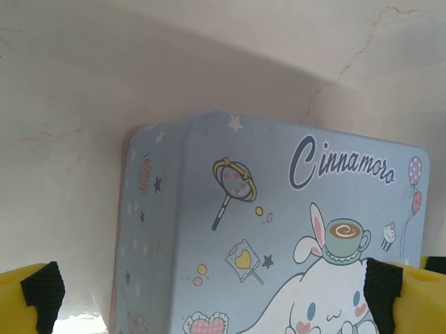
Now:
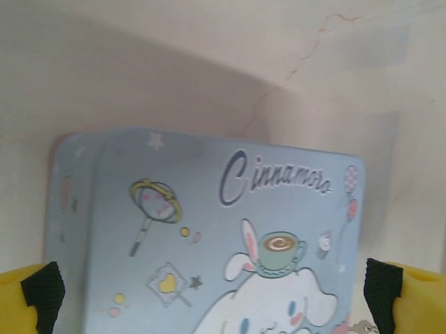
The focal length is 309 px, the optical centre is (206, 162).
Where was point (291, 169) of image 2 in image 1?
[356, 157]
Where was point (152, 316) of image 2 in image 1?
[229, 289]
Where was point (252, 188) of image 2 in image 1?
[320, 174]
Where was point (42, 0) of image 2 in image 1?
[120, 3]
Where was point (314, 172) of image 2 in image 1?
[378, 161]
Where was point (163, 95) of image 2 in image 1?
[223, 89]
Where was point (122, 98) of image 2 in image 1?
[187, 93]
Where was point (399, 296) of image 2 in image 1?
on the gripper
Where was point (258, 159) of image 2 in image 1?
[325, 145]
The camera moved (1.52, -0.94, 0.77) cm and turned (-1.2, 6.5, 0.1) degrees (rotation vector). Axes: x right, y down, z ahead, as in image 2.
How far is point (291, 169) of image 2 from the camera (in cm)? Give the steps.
In image 1: (356, 157)
Lens distortion: small
With the camera's turn undone = (356, 157) rotated by (1.2, -6.5, -0.1) degrees = (315, 151)
Shift in x = 315 − 291 = 24 px
Pixels from centre = 315 − 206 = 109 px
Depth = (focal length × move right − pixels from centre × move ahead) ÷ shift = (309 × 1.52 − 109 × 0.77) ÷ 24 = (469.68 − 83.93) ÷ 24 = 385.75 ÷ 24 = 16.1 cm
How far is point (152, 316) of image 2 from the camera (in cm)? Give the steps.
In image 1: (229, 289)
Lens distortion: small
With the camera's turn undone = (229, 289) rotated by (1.2, -6.5, -0.1) degrees = (194, 281)
Shift in x = 194 − 152 = 42 px
Pixels from centre = 194 − 206 = -12 px
Depth = (focal length × move right − pixels from centre × move ahead) ÷ shift = (309 × 1.52 − (-12) × 0.77) ÷ 42 = (469.68 − (-9.24)) ÷ 42 = 478.92 ÷ 42 = 11.4 cm
